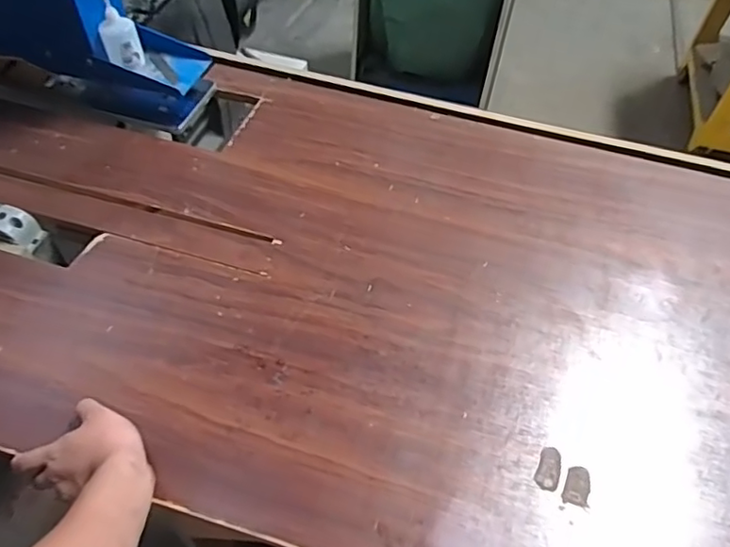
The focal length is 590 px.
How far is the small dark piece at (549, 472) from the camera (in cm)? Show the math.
Edges: (555, 448), (542, 489)
Actual span ≈ 4.4 cm
Span in the image = √((555 - 542)² + (489 - 448)²) = 43 px
Distance from the camera = focal length × actual span / span in the image = 590 × 4.4 / 43 = 60.4 cm
